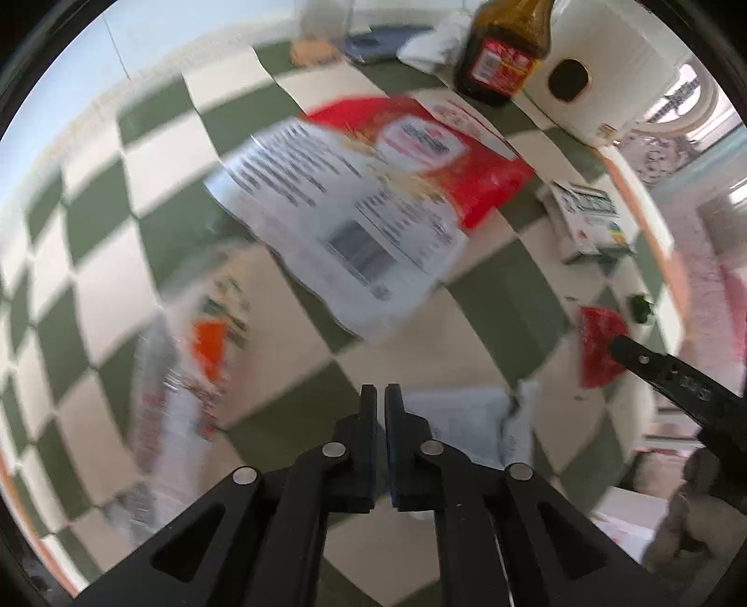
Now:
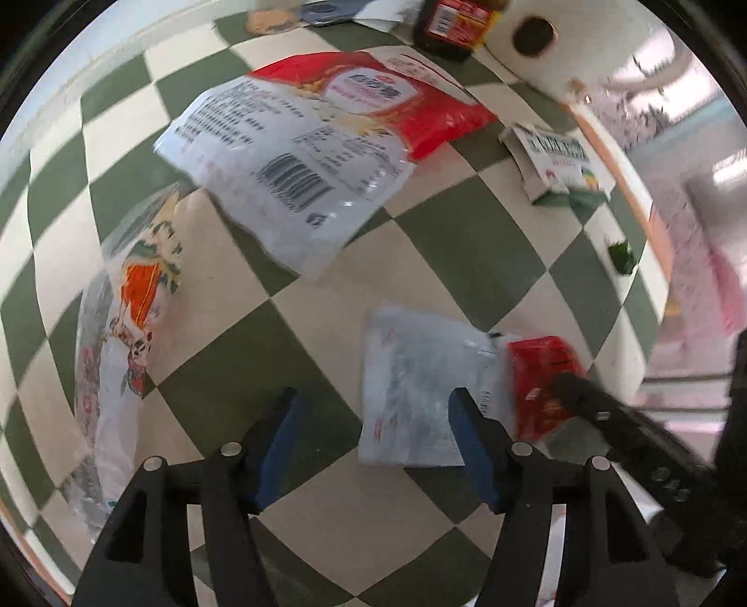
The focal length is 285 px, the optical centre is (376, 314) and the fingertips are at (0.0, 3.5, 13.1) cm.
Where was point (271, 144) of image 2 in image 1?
[335, 210]
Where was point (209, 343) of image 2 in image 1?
[276, 394]
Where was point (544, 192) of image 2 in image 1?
[576, 253]
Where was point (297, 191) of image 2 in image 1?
[365, 264]
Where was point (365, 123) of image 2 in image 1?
[419, 185]
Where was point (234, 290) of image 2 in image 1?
[298, 346]
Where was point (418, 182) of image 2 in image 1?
[467, 250]
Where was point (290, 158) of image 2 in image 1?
[354, 227]
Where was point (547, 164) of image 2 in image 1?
[580, 224]
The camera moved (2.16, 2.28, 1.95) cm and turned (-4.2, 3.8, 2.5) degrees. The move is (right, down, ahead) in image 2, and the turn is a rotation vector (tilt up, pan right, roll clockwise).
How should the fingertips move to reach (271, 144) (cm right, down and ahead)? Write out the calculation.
In image 1: (335, 210)
Lens distortion: too large to triangulate
Depth by eye ≈ 14.0 cm
Right of the camera ≈ -6.3 cm
Down from the camera ≈ -10.1 cm
Offset = (right, down, depth) - fingertips = (-6.3, -10.1, 14.0) - (0.0, 3.5, 13.1) = (-6.3, -13.6, 0.9) cm
Between the fingers? no
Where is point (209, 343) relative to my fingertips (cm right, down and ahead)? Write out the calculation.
In image 1: (276, 394)
Lens distortion: too large to triangulate
Depth by eye ≈ 12.4 cm
Right of the camera ≈ -8.3 cm
Down from the camera ≈ 1.5 cm
Offset = (right, down, depth) - fingertips = (-8.3, 1.5, 12.4) - (0.0, 3.5, 13.1) = (-8.3, -2.0, -0.7) cm
Between the fingers? no
